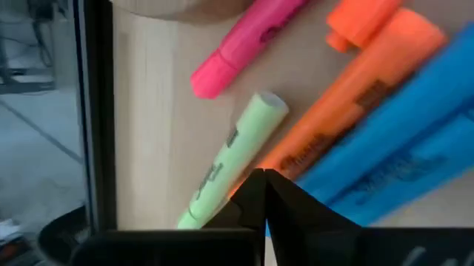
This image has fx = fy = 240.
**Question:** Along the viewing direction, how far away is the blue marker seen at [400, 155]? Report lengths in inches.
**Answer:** ~3.3 inches

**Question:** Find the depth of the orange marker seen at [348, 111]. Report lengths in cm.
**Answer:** ~9.1 centimetres

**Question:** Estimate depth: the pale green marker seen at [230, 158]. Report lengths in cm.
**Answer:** ~12.4 centimetres

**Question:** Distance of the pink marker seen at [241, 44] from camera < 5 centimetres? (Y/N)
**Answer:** N

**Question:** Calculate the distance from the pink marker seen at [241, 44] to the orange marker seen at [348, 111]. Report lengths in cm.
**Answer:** ~5.4 centimetres

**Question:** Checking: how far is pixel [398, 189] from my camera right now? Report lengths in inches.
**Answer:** ~3.4 inches

